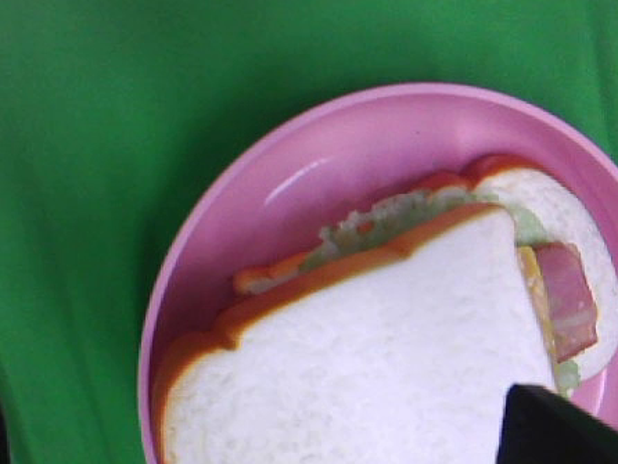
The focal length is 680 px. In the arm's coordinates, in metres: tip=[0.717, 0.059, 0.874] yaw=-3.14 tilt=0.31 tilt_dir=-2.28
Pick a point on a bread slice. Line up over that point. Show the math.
Bread slice: at (330, 421)
Where the gripper would land: (176, 304)
Offset right in the picture ≈ 0.047 m
Offset up in the picture ≈ -0.034 m
Picture right, in the arm's axes = (cos(yaw), sin(yaw)) = (cos(-3.14), sin(-3.14)) = (-1.000, -0.002)
Picture up, in the arm's axes = (-sin(yaw), cos(yaw)) = (0.002, -1.000)
Move = offset right × picture right + offset up × picture up = 0.047 × (-1.000, -0.002) + (-0.034) × (0.002, -1.000) = (-0.047, 0.034) m
Target = tip + move = (0.717, 0.059) + (-0.047, 0.034) = (0.670, 0.093) m
Distance to move = √((-0.047)² + 0.034²) = 0.058 m
Lined up before the move (within 0.02 m)? 0.058 ≥ 0.02, so no
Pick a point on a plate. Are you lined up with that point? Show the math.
Plate: at (352, 151)
Where the gripper would land: (176, 304)
Offset right in the picture ≈ 0.066 m
Offset up in the picture ≈ 0.054 m
Picture right, in the arm's axes = (cos(yaw), sin(yaw)) = (cos(-3.14), sin(-3.14)) = (-1.000, -0.002)
Picture up, in the arm's axes = (-sin(yaw), cos(yaw)) = (0.002, -1.000)
Move = offset right × picture right + offset up × picture up = 0.066 × (-1.000, -0.002) + 0.054 × (0.002, -1.000) = (-0.066, -0.054) m
Target = tip + move = (0.717, 0.059) + (-0.066, -0.054) = (0.651, 0.005) m
Distance to move = √((-0.066)² + (-0.054)²) = 0.085 m
Lined up (within 0.02 m)? 0.085 ≥ 0.02, so no
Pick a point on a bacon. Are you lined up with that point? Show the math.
Bacon: at (570, 299)
Where the gripper would land: (176, 304)
Offset right in the picture ≈ 0.142 m
Offset up in the picture ≈ 0.002 m
Picture right, in the arm's axes = (cos(yaw), sin(yaw)) = (cos(-3.14), sin(-3.14)) = (-1.000, -0.002)
Picture up, in the arm's axes = (-sin(yaw), cos(yaw)) = (0.002, -1.000)
Move = offset right × picture right + offset up × picture up = 0.142 × (-1.000, -0.002) + 0.002 × (0.002, -1.000) = (-0.142, -0.002) m
Target = tip + move = (0.717, 0.059) + (-0.142, -0.002) = (0.575, 0.057) m
Distance to move = √((-0.142)² + (-0.002)²) = 0.142 m
Lined up (within 0.02 m)? 0.142 ≥ 0.02, so no
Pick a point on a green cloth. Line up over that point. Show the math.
Green cloth: at (35, 114)
Where the gripper would land: (176, 304)
Offset right in the picture ≈ -0.046 m
Offset up in the picture ≈ 0.064 m
Picture right, in the arm's axes = (cos(yaw), sin(yaw)) = (cos(-3.14), sin(-3.14)) = (-1.000, -0.002)
Picture up, in the arm's axes = (-sin(yaw), cos(yaw)) = (0.002, -1.000)
Move = offset right × picture right + offset up × picture up = -0.046 × (-1.000, -0.002) + 0.064 × (0.002, -1.000) = (0.046, -0.064) m
Target = tip + move = (0.717, 0.059) + (0.046, -0.064) = (0.763, -0.005) m
Distance to move = √(0.046² + (-0.064)²) = 0.079 m
Lined up before the move (within 0.02 m)? 0.079 ≥ 0.02, so no
